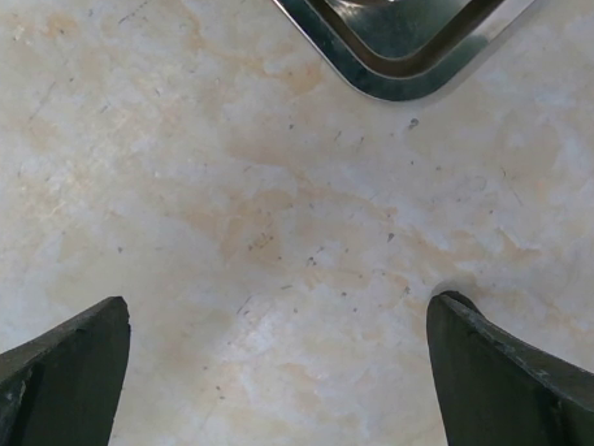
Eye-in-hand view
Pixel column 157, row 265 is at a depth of 27.6 centimetres.
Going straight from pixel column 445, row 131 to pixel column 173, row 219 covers 14.0 centimetres.
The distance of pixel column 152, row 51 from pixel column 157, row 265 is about 10.1 centimetres.
